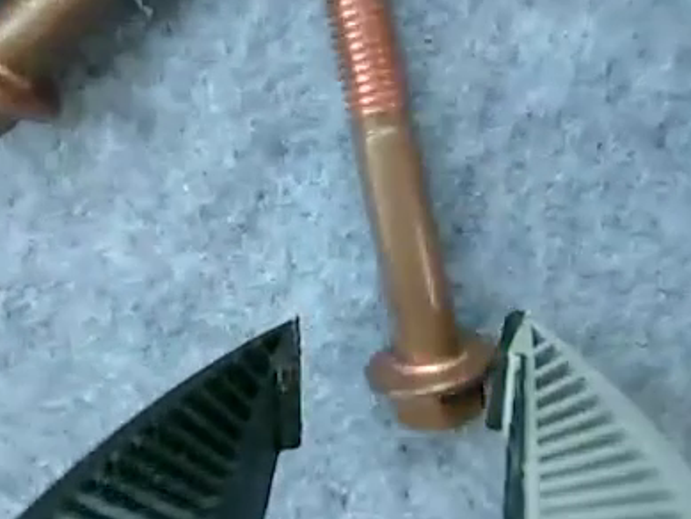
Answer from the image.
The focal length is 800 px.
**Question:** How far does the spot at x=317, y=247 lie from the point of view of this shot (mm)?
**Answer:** 127 millimeters

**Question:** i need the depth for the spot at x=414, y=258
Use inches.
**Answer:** 4.7 inches

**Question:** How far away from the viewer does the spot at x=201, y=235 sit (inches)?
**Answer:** 5.0 inches

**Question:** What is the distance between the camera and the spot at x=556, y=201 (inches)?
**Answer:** 4.8 inches

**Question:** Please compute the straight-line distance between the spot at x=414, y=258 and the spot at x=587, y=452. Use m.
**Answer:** 0.038 meters

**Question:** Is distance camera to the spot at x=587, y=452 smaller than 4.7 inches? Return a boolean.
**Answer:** True

